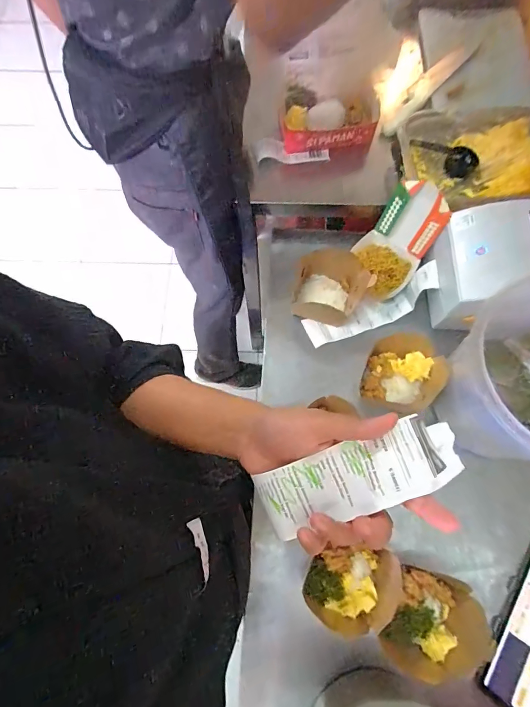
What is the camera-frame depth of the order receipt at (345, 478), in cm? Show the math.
Edges: (266, 512), (455, 437)
Real size across the view ≈ 15.4 cm
Apparent size = sqrt((455 - 266)^2 + (512 - 437)^2) = 203 px
Focal length ≈ 380 px
Distance from the camera = focal length * real size / apparent size = 380 * 15.4 / 203 = 28.8 cm
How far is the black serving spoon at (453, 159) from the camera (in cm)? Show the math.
Edges: (411, 145), (477, 154)
Real size across the view ≈ 13.1 cm
Apparent size = sqrt((477 - 411)^2 + (154 - 145)^2) = 67 px
Distance from the camera = focal length * real size / apparent size = 380 * 13.1 / 67 = 74.3 cm
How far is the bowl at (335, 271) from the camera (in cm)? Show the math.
Edges: (295, 283), (371, 283)
Real size across the view ≈ 14.5 cm
Apparent size = 371 - 295 = 76 px
Distance from the camera = focal length * real size / apparent size = 380 * 14.5 / 76 = 72.5 cm
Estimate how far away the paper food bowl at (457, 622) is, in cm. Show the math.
Edges: (385, 627), (487, 661)
Real size across the view ≈ 15.2 cm
Apparent size = sqrt((487 - 385)^2 + (661 - 627)^2) = 108 px
Distance from the camera = focal length * real size / apparent size = 380 * 15.2 / 108 = 53.5 cm
